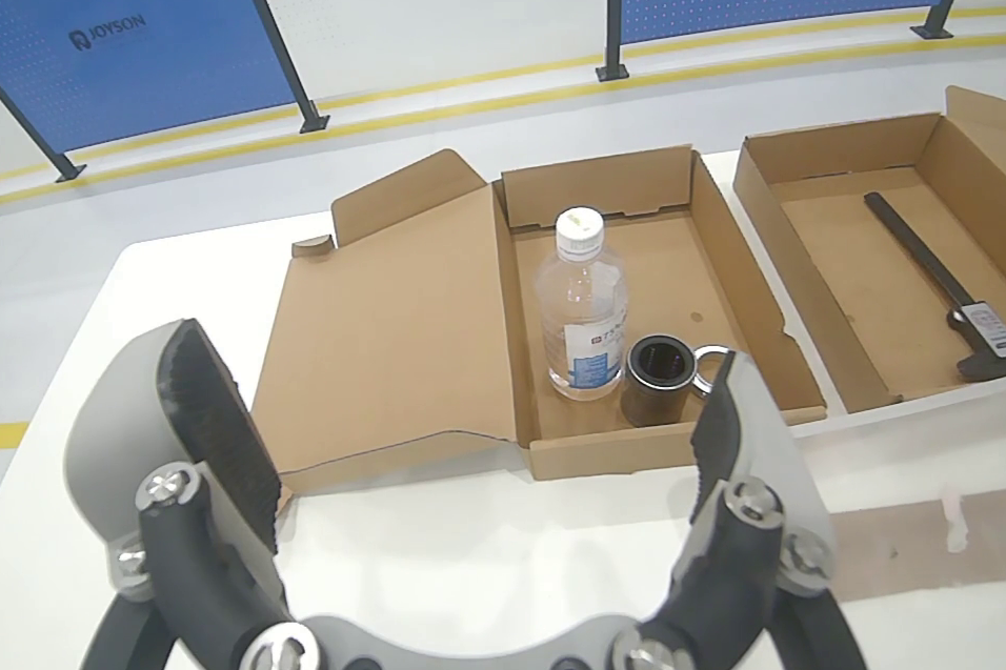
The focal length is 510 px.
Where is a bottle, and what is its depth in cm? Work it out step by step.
Position in the image: (582, 303)
Endpoints: (540, 310), (627, 297)
Apparent size = √((627 − 540)² + (310 − 297)²) = 88 px
Actual size ≈ 6.1 cm
Distance = focal length × actual size / apparent size = 510 × 6.1 / 88 = 35.4 cm
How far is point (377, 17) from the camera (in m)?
2.207
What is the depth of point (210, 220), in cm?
218.9
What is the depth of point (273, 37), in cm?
225.9
